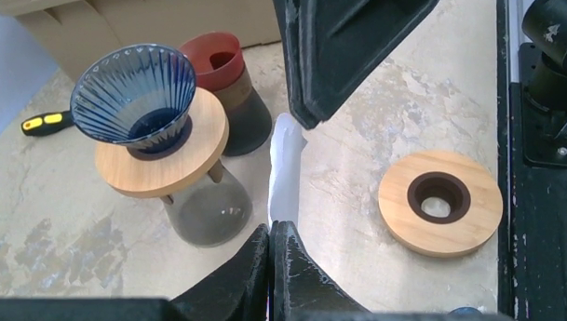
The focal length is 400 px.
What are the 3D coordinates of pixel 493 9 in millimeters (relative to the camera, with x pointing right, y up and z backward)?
(318, 227, -589)

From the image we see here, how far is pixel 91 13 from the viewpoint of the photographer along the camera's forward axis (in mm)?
537

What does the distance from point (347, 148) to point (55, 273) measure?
1.201 ft

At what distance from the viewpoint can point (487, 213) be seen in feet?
1.232

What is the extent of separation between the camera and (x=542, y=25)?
37.6 cm

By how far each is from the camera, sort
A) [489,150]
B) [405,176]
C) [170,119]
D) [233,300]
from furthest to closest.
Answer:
[489,150], [405,176], [170,119], [233,300]

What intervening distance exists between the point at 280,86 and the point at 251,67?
69mm

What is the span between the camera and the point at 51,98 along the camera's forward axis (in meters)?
0.661

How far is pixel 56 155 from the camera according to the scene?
57.4 centimetres

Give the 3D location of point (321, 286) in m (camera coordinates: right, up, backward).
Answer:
(0.008, -0.027, -0.086)

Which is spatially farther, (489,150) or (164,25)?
(164,25)

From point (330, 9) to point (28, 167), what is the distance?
0.560 meters

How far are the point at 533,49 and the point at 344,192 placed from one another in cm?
32.2

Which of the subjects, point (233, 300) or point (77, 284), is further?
point (77, 284)

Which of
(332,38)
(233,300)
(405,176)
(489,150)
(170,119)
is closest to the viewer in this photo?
(233,300)

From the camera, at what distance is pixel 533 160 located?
41.4cm

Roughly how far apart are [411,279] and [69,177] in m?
0.452

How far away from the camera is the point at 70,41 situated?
0.571 meters

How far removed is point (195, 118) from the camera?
355mm

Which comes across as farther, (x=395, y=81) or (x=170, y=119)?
(x=395, y=81)

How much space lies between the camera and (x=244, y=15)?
577 mm

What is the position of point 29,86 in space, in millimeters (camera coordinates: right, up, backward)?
(-423, 122, -679)

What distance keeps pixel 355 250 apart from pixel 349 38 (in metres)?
0.287
